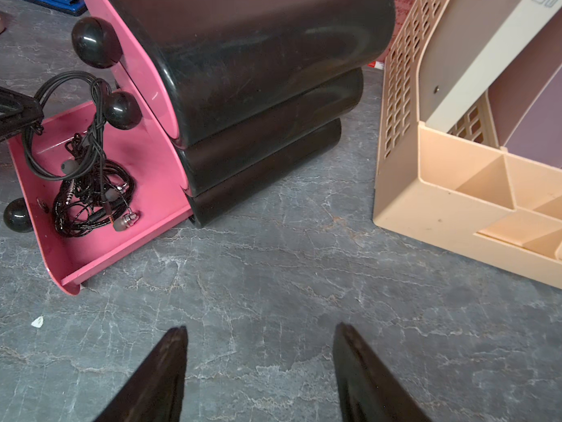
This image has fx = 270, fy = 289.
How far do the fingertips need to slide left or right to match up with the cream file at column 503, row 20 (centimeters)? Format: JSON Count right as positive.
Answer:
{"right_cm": 17.4}
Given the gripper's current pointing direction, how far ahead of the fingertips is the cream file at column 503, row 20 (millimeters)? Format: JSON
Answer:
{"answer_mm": 161}
